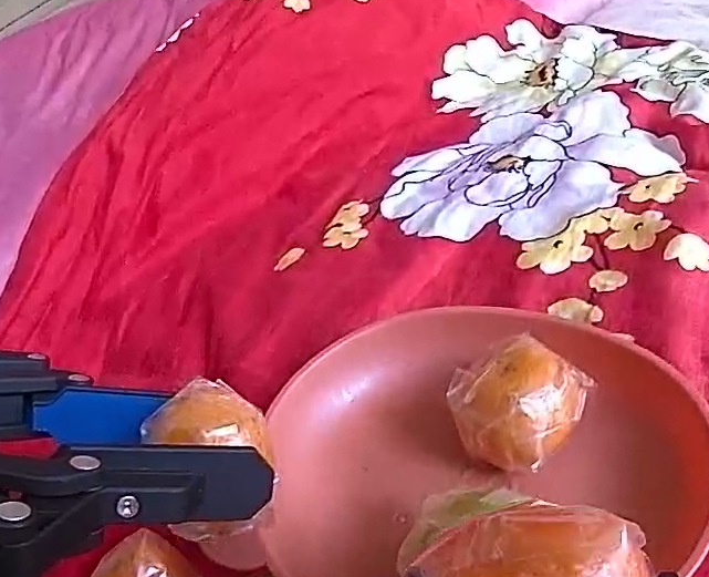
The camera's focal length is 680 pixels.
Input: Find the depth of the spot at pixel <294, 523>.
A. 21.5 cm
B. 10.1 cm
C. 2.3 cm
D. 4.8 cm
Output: A
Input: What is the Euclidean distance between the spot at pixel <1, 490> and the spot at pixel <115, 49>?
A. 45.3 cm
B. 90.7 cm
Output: A
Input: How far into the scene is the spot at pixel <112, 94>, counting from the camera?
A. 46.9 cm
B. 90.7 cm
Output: A
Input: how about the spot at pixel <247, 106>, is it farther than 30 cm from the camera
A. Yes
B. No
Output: A
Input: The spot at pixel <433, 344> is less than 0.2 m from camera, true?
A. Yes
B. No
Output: B
